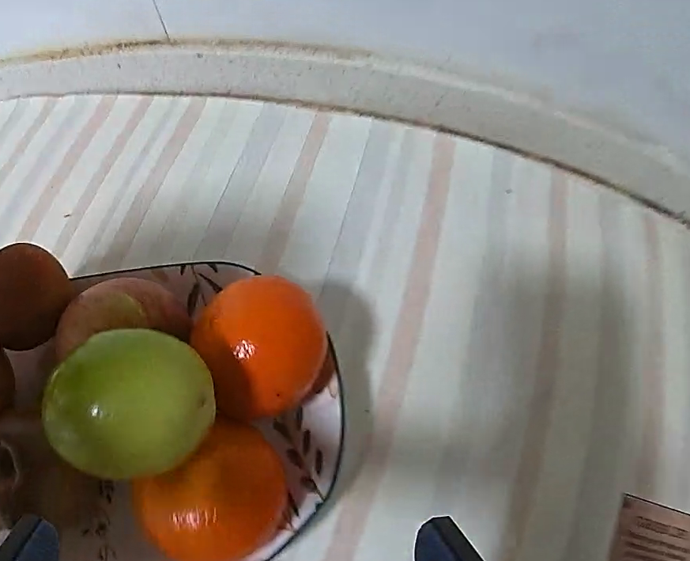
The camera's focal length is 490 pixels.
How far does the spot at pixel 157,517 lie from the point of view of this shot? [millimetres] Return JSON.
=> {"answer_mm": 159}
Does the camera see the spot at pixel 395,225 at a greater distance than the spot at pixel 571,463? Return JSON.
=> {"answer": true}
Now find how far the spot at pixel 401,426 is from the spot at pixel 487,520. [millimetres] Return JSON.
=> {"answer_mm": 65}
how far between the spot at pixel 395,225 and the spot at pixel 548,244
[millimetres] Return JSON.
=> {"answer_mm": 98}
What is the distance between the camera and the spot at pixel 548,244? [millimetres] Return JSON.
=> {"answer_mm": 290}
